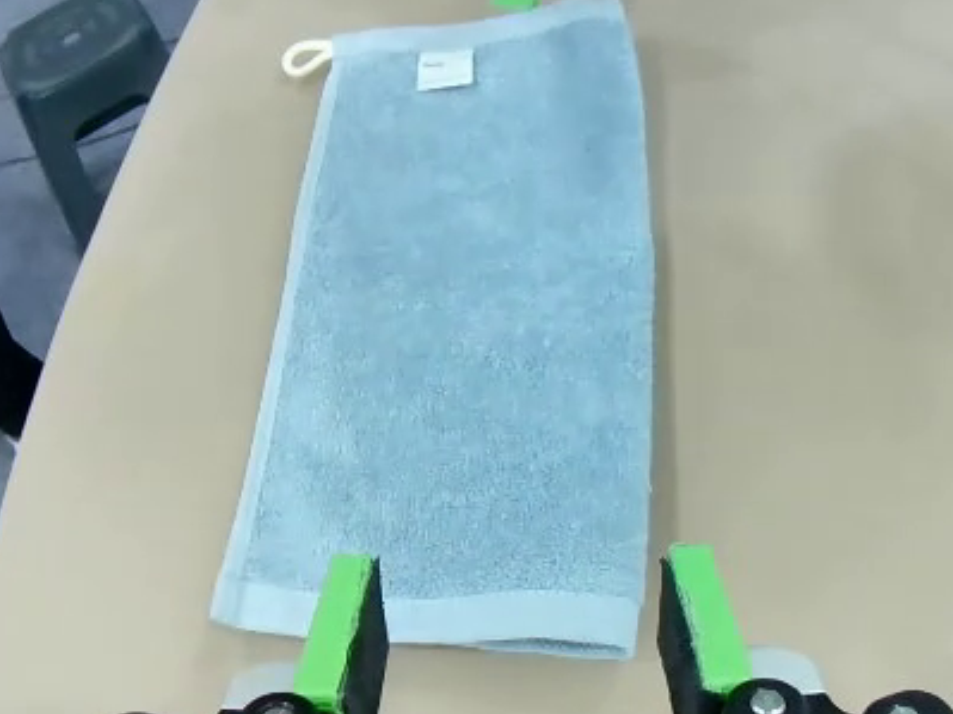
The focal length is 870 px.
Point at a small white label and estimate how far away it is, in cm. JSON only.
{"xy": [445, 68], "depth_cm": 47.9}
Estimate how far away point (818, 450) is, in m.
0.358
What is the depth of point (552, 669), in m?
0.314
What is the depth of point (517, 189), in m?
0.432
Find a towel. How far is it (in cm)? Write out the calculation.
Location: (464, 304)
Endpoints: (282, 303), (653, 331)
Size in pixels = sqrt((653 - 282)^2 + (331 - 303)^2) = 372 px
Real size ≈ 17.4 cm
Depth = focal length * real size / size in pixels = 870 * 17.4 / 372 = 40.7 cm
